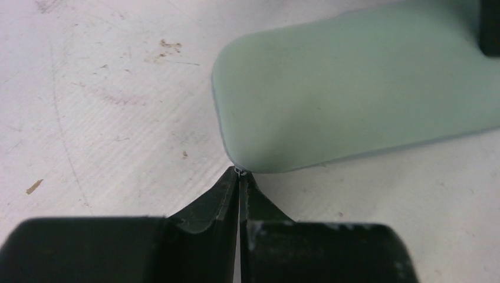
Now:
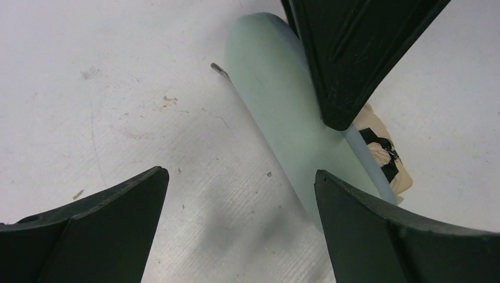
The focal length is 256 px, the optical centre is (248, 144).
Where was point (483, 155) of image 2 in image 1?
out of view
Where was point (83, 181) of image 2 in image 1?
[41, 167]
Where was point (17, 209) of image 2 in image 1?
out of view
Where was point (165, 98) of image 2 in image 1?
[163, 42]
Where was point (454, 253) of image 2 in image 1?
on the gripper
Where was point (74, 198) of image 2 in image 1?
[29, 192]
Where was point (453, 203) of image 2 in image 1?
out of view
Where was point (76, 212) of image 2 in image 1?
on the gripper
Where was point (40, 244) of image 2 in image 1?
on the gripper
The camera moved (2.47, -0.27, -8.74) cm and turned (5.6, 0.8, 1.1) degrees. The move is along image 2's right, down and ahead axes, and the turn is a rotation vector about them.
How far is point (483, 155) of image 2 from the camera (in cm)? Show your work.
In image 1: out of view, so can't triangulate
Depth by eye ≈ 24.0 cm
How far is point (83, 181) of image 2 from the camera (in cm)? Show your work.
In image 1: (41, 167)
Lens distortion: small
Without the rotation = (41, 167) rotated by (-5.6, -0.8, -1.1) degrees = (33, 197)
Disparity in x = 33 − 83 = -50 px
Pixels from centre = 33 − 248 = -215 px
Depth = (focal length × move right − pixels from centre × move ahead) / disparity = (256 × 2.47 − (-215) × (-8.74)) / (-50) = (632.32 − 1879.1) / (-50) = -1246.78 / (-50) = 24.9 cm
